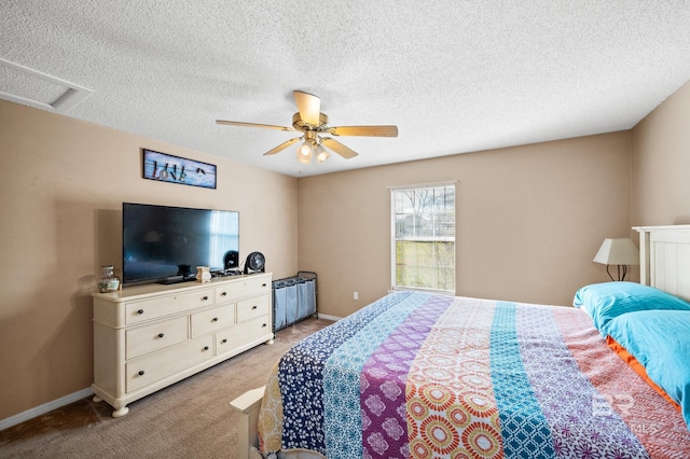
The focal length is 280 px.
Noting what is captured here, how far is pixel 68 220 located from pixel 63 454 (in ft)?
5.77

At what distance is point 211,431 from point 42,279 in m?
1.87

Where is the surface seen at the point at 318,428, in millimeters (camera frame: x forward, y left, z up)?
(1349, 128, -963)

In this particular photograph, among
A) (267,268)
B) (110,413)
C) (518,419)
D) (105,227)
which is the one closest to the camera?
(518,419)

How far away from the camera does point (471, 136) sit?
9.72 ft

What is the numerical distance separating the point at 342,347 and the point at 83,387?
2.56m

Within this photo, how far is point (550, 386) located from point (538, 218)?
2.55m

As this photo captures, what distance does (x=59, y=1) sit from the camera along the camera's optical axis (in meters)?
1.24

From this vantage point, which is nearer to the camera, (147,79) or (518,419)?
(518,419)

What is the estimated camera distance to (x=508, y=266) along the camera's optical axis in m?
3.36

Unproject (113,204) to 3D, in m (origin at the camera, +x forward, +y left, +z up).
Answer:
(2.71, 2.25, 0.25)

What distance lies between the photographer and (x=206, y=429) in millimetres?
2037

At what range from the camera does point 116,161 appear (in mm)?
2740

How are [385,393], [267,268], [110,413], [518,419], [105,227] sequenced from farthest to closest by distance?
[267,268]
[105,227]
[110,413]
[385,393]
[518,419]

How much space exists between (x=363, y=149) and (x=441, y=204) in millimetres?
1344

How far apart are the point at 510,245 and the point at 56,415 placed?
181 inches

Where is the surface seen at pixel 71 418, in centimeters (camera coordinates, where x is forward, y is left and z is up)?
(217, 213, -148)

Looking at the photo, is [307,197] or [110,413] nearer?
[110,413]

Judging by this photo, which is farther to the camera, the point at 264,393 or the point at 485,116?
the point at 485,116

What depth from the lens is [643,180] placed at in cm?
258

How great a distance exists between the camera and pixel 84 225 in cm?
252

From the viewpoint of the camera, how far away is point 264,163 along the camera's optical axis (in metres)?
3.97

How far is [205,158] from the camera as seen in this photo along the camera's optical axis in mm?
3512
